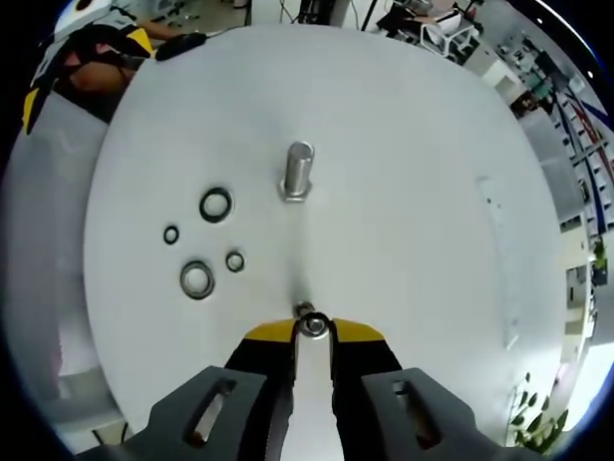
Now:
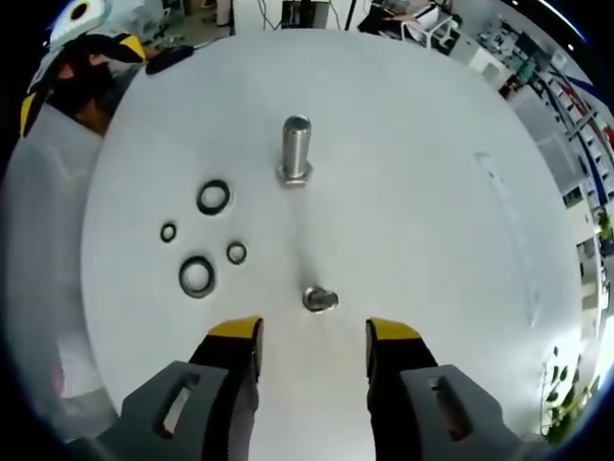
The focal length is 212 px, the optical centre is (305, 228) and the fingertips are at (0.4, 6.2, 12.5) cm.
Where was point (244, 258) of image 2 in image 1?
[242, 267]
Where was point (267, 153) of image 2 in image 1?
[269, 165]
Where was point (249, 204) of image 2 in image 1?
[249, 215]
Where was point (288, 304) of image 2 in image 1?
[279, 314]
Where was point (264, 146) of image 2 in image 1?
[268, 156]
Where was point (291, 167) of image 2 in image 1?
[293, 185]
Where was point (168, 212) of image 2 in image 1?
[171, 215]
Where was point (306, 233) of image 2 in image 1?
[302, 249]
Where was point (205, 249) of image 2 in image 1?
[206, 255]
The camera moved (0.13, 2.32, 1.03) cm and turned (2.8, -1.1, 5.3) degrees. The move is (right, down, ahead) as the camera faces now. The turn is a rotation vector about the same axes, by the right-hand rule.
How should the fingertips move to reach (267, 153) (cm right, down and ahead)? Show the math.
Same point in image 1: (269, 165)
Lens distortion: small
Without the rotation = (269, 165) rotated by (-2.8, 1.1, -5.3) degrees = (269, 180)
Disparity in y = 180 - 153 = 27 px
Pixels from centre = 180 - 228 = -48 px
Depth = (focal length · move down - pixels from centre · move ahead) / disparity = (212 · 2.32 - (-48) · 1.03) / 27 = (491.84 - (-49.44)) / 27 = 541.28 / 27 = 20.0 cm
Right of the camera ≈ -3.8 cm
Down from the camera ≈ -7.5 cm
Offset = (right, down, depth) - fingertips = (-3.8, -7.5, 20.0) - (0.4, 6.2, 12.5) = (-4.2, -13.7, 7.5) cm
Between the fingers? no
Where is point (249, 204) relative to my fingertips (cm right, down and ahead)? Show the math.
Same point in image 1: (249, 215)
Lens distortion: small
Without the rotation = (249, 215) rotated by (-2.8, 1.1, -5.3) degrees = (253, 230)
Disparity in y = 230 - 204 = 26 px
Pixels from centre = 230 - 228 = 2 px
Depth = (focal length · move down - pixels from centre · move ahead) / disparity = (212 · 2.32 - 2 · 1.03) / 26 = (491.84 - 2.06) / 26 = 489.78 / 26 = 18.8 cm
Right of the camera ≈ -5.1 cm
Down from the camera ≈ -2.2 cm
Offset = (right, down, depth) - fingertips = (-5.1, -2.2, 18.8) - (0.4, 6.2, 12.5) = (-5.5, -8.4, 6.3) cm
Between the fingers? no
